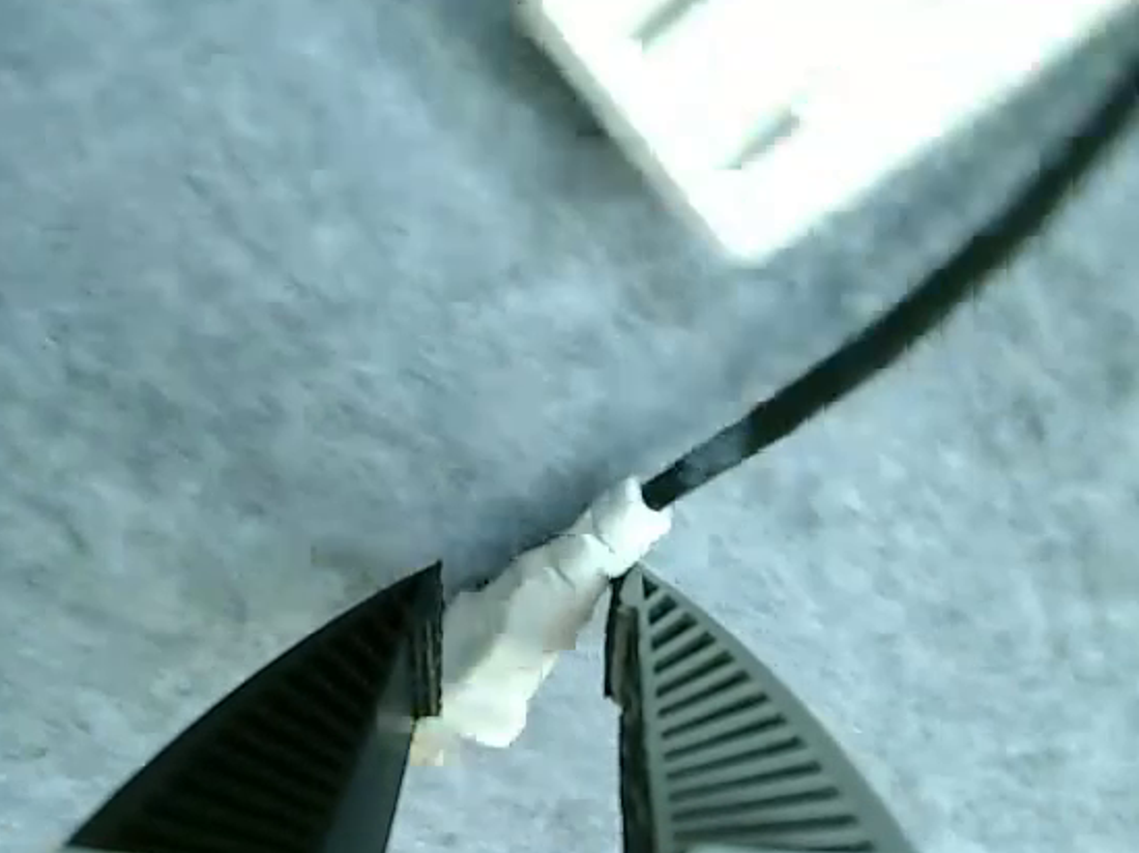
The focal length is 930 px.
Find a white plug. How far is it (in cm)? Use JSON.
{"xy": [508, 653], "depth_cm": 13.4}
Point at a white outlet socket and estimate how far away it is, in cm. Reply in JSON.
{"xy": [787, 75], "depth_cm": 7.6}
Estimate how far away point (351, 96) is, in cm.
9.7
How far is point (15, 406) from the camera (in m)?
0.128
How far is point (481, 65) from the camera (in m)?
0.094
